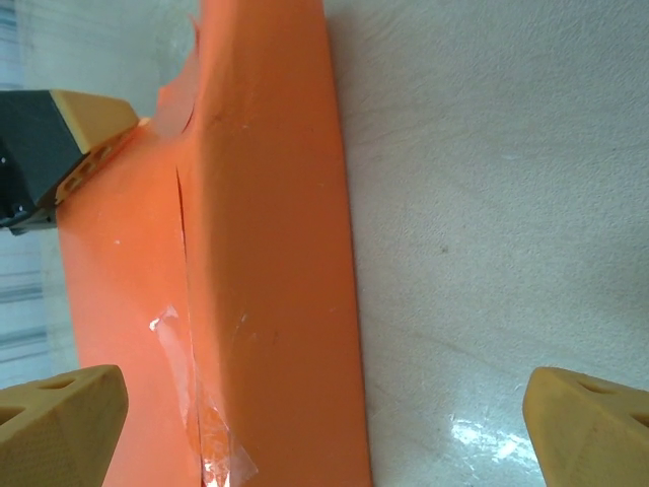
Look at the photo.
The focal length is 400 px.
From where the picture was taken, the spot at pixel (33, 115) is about 19.9 centimetres away.
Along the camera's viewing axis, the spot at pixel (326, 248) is 16.2 centimetres out.
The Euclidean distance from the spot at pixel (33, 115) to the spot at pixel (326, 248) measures 16.5 centimetres.
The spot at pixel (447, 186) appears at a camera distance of 14.2 centimetres.
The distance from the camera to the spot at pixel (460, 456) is 14.6 centimetres.
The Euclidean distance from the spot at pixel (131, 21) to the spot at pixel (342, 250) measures 28.9 centimetres.
